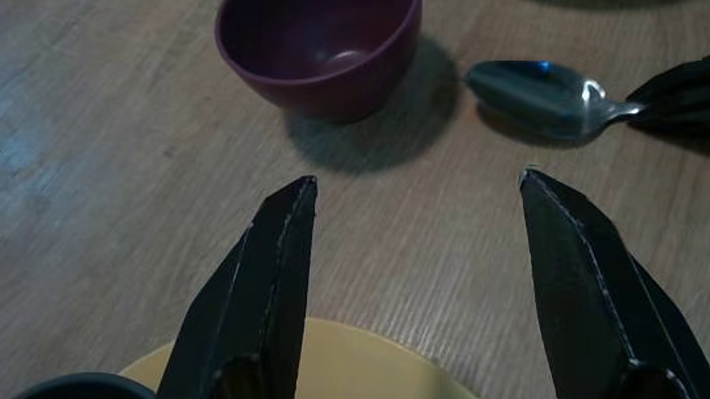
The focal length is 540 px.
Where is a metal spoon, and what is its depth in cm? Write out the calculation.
Position in the image: (559, 104)
Edges: (476, 63), (605, 127)
Size in the image = √((605 − 476)² + (127 − 63)²) = 144 px
Actual size ≈ 7.0 cm
Depth = focal length × actual size / size in the image = 540 × 7.0 / 144 = 26.2 cm
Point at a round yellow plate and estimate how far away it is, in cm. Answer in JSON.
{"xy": [366, 387], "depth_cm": 20.3}
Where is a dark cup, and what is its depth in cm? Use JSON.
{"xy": [319, 21], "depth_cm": 30.8}
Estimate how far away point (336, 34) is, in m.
0.310
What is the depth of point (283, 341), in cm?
7.6
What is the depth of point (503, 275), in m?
0.232
